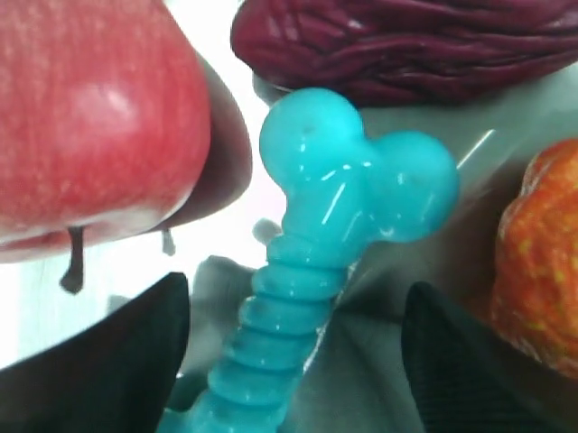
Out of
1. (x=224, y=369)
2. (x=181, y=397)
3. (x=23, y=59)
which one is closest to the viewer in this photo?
(x=23, y=59)

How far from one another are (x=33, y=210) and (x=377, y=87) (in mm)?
94

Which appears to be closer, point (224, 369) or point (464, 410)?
point (464, 410)

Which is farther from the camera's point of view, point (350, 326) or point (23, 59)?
point (350, 326)

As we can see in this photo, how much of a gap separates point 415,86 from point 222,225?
0.239ft

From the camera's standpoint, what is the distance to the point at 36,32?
0.074 meters

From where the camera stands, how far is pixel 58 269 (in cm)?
14.6

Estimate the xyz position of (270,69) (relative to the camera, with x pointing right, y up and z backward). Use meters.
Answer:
(-0.005, 0.037, -0.127)

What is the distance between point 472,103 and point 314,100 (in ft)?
0.179

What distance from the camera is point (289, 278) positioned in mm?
120

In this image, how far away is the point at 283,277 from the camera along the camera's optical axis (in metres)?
0.120

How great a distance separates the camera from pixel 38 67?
0.241 feet

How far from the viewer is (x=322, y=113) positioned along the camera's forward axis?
0.396 ft

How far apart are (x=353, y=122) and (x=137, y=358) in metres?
0.079

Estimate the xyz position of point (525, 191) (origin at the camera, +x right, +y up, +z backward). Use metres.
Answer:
(0.063, 0.002, -0.119)

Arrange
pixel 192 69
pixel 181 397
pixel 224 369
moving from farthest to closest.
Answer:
pixel 181 397 → pixel 224 369 → pixel 192 69

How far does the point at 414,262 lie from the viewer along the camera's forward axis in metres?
0.139

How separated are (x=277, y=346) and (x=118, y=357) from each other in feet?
0.167

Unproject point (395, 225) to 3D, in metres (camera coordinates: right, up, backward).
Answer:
(0.029, -0.007, -0.120)

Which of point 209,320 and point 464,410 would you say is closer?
point 464,410

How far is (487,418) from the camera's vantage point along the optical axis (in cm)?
7.4

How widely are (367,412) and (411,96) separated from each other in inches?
3.80

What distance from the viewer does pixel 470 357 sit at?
82 millimetres
